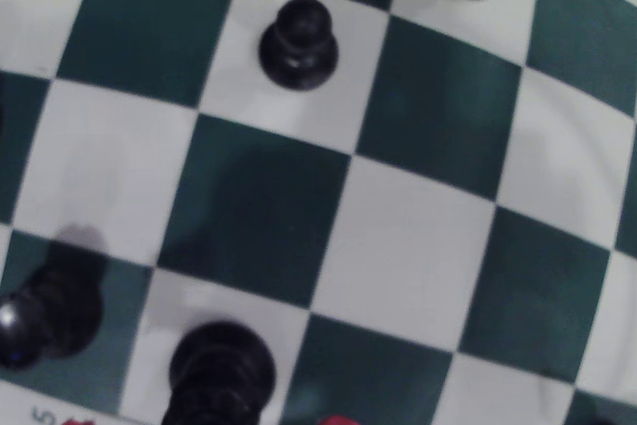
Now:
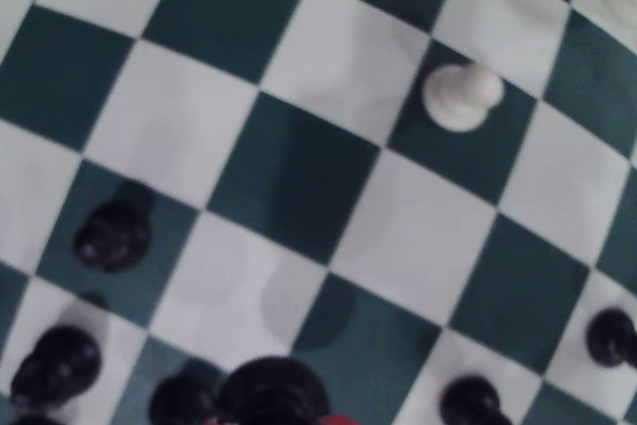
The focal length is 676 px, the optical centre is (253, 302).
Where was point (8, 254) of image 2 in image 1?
out of view
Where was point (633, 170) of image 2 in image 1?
out of view
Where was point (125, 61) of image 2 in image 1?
out of view
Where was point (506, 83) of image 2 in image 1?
out of view
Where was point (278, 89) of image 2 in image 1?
out of view
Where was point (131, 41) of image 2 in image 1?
out of view
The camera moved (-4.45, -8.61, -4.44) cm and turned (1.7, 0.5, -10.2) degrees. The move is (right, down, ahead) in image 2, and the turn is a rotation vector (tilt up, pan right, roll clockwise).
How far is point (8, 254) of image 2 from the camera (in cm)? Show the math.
Match in image 1: out of view, so can't triangulate
Estimated depth ≈ 19.5 cm
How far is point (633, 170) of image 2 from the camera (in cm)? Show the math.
Match in image 1: out of view, so can't triangulate
Estimated depth ≈ 18.7 cm
